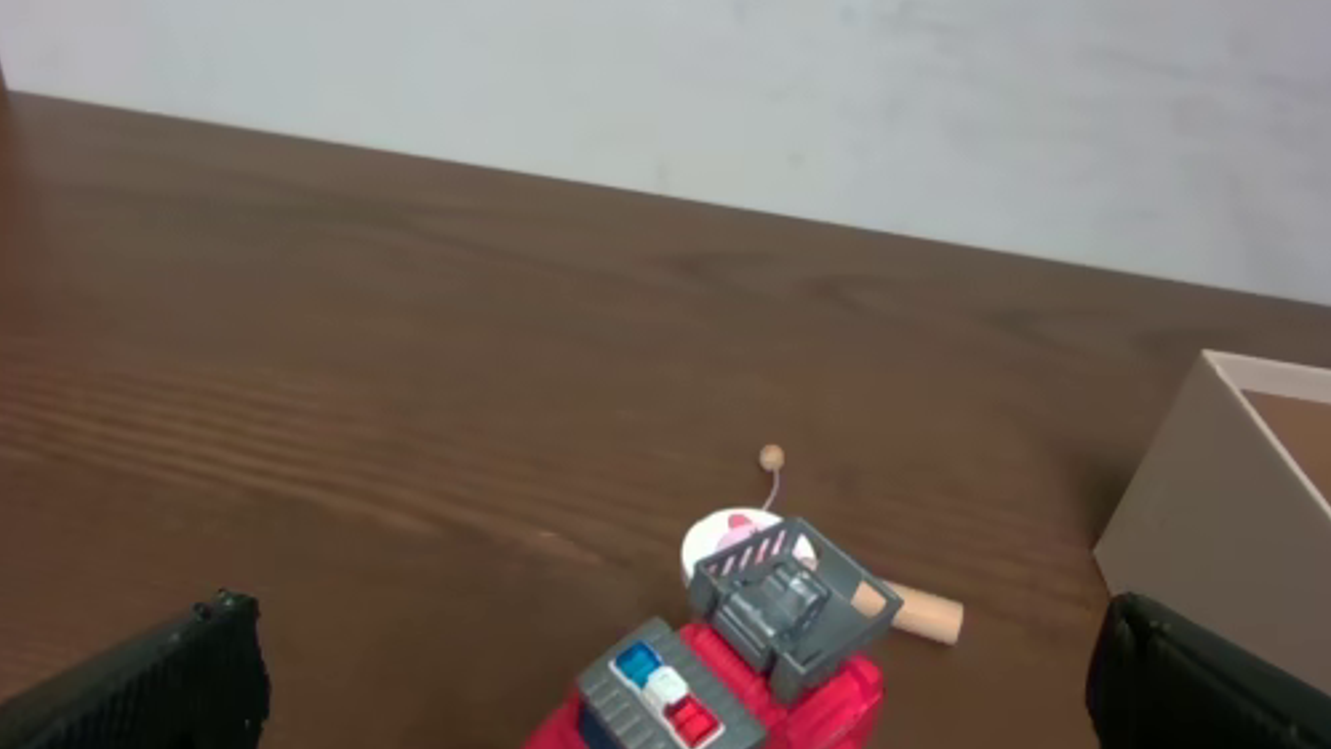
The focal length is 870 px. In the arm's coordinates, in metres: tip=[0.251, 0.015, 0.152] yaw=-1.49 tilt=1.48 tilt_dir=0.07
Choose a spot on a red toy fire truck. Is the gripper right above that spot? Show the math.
Red toy fire truck: at (716, 721)
Spot straight below the gripper: below the image
Offset right in the image ~ 0.025 m
Offset up in the image ~ 0.058 m
Image right, in the arm's axes = (cos(yaw), sin(yaw)) = (cos(-1.49), sin(-1.49)) = (0.081, -0.997)
Image up, in the arm's axes = (-sin(yaw), cos(yaw)) = (0.997, 0.081)
Move = offset right * image right + offset up * image up = 0.025 * (0.081, -0.997) + 0.058 * (0.997, 0.081) = (0.060, -0.020) m
Goal = tip + move = (0.251, 0.015) + (0.060, -0.020) = (0.311, -0.005) m
Distance to move = sqrt(0.060**2 + (-0.020)**2) = 0.063 m
Lined up (within 0.02 m)? 0.063 >= 0.02, so no
